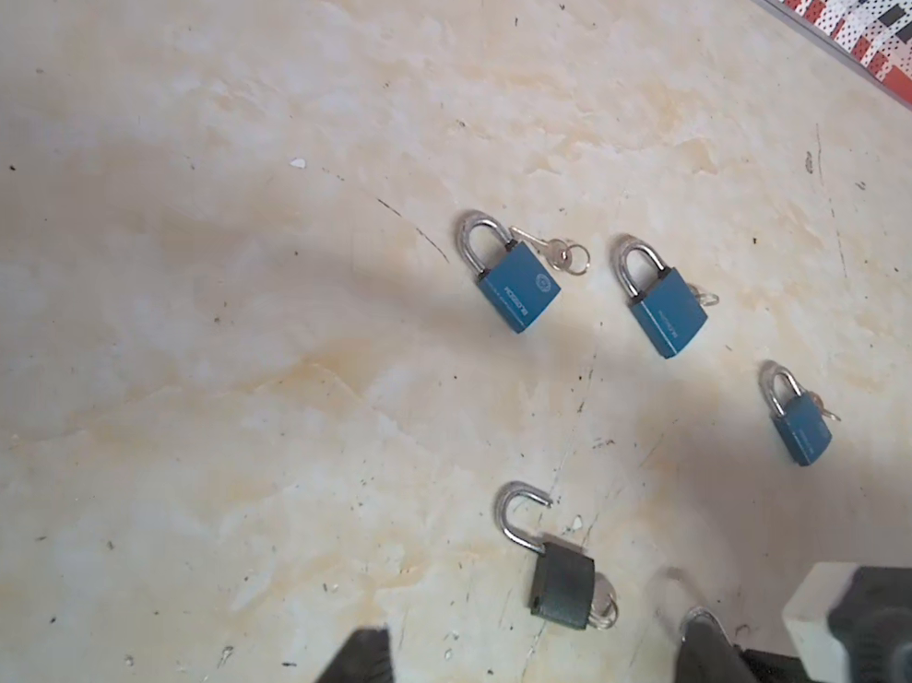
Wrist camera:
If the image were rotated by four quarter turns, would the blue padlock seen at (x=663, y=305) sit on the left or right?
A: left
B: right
B
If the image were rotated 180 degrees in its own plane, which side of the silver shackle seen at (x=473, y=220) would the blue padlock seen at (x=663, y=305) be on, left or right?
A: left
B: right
A
